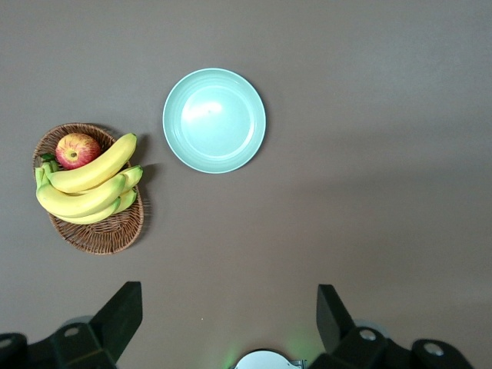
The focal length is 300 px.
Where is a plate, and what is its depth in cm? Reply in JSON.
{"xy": [214, 119], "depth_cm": 58.8}
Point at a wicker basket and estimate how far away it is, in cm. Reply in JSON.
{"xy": [104, 237], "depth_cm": 64.7}
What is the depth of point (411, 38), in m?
0.548
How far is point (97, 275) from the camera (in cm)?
68.7
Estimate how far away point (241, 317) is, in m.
0.701
